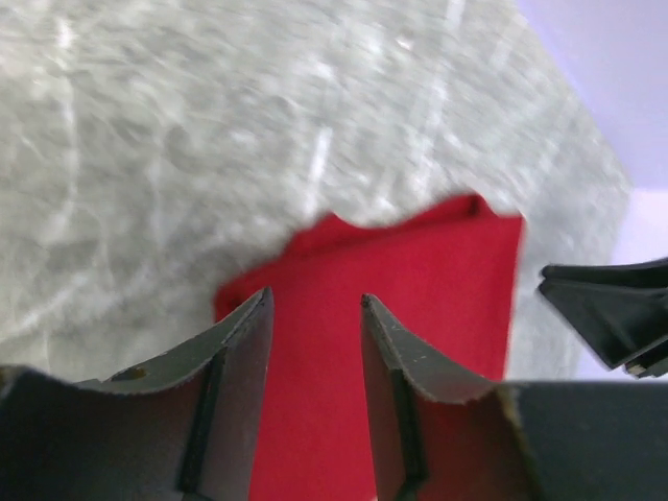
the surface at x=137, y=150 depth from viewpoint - 0.18 m
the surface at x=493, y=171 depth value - 0.37 m
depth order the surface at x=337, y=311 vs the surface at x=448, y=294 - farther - The surface at x=448, y=294
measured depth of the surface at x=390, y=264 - 0.28 m
